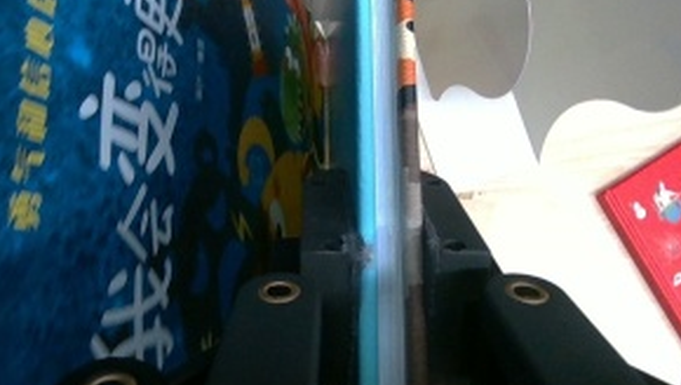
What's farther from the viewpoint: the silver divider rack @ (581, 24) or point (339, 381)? That's the silver divider rack @ (581, 24).
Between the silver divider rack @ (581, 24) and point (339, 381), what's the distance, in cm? About 31.7 centimeters.
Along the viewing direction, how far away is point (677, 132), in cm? Roughly 43.6 centimeters from the viewpoint.
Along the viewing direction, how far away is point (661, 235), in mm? About 404 millimeters.
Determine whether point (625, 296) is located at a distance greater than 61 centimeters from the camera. Nope.
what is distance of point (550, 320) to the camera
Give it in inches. Roughly 2.7 inches.
